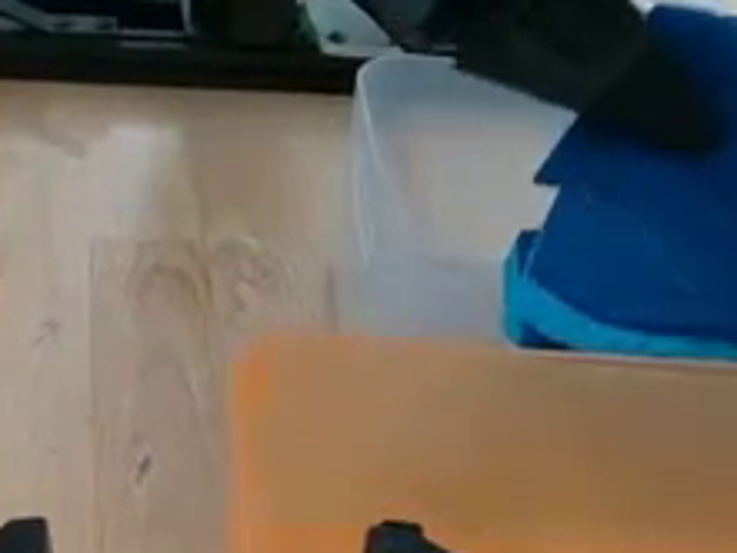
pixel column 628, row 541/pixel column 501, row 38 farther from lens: pixel column 628, row 541
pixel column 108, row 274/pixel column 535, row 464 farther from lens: pixel column 108, row 274
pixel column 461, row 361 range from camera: 0.312 metres
